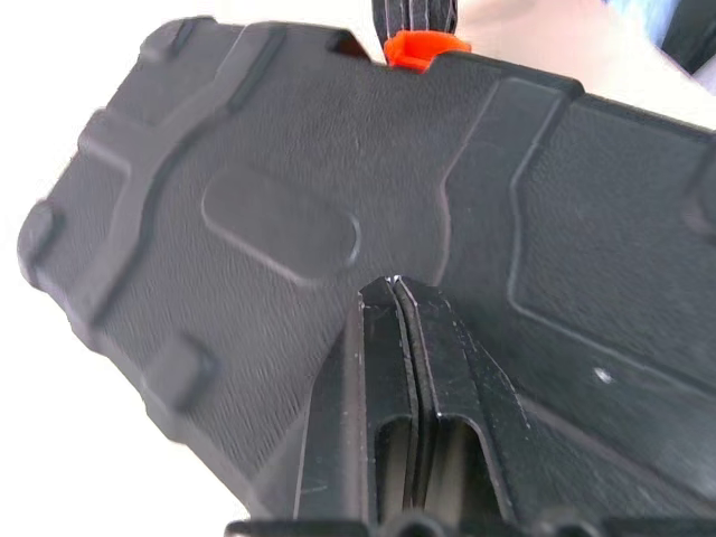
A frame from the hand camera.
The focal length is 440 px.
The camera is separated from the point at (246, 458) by 10.4 cm.
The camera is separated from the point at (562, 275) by 9.8 cm.
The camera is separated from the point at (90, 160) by 18.1 cm.
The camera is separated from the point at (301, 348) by 10.9 cm.
